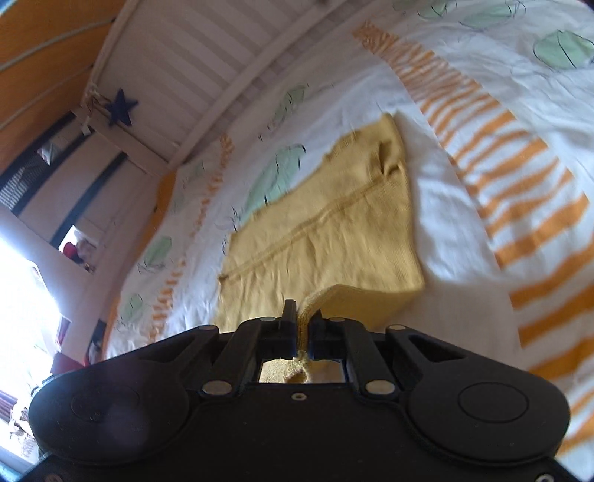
1. Tell me how far into the scene pixel (412,66) sits, measured from the camera.
A. 43.9 cm
B. 30.7 cm
A
2. Of pixel (276,303) and pixel (303,72), which one is farther from the camera?
A. pixel (276,303)
B. pixel (303,72)
B
3. How far back from the lens is pixel (244,334)?
A. 12.5 cm
B. 8.5 cm
B
4. am i right that pixel (450,314) is further from camera than pixel (330,53)
A. Yes
B. No
B
5. Give me the range from the camera to pixel (459,272).
A. 34.1 cm
B. 18.9 cm
B
6. Quick check: how far is pixel (459,272) from pixel (276,303)?
A. 23.3 cm
B. 5.4 cm
C. 2.6 cm
D. 11.2 cm
A
7. Pixel (412,66) and pixel (450,314): distance?
A. 101.8 cm
B. 49.6 cm
B
